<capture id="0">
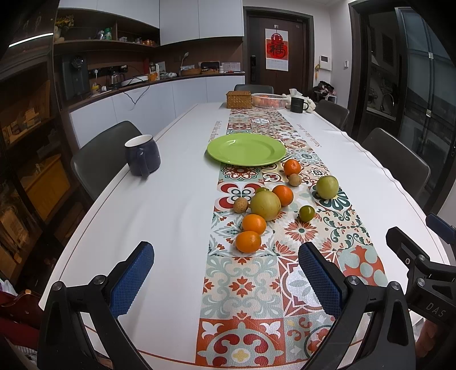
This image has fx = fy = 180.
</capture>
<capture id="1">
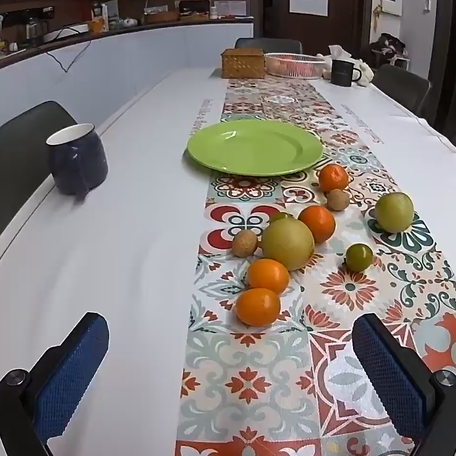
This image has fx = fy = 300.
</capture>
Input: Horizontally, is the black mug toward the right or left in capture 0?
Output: left
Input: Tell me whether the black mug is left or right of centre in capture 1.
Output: left
